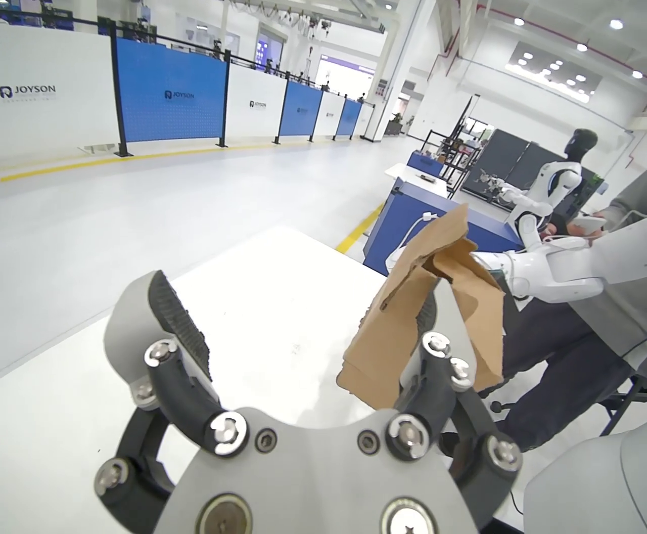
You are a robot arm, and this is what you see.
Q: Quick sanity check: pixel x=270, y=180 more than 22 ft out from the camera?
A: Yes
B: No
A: B
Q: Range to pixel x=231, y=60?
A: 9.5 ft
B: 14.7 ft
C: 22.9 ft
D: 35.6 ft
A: A
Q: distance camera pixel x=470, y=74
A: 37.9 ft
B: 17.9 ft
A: B
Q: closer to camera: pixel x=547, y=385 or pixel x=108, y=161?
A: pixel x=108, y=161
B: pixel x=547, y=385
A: B
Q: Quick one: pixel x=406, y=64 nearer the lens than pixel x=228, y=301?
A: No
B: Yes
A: A
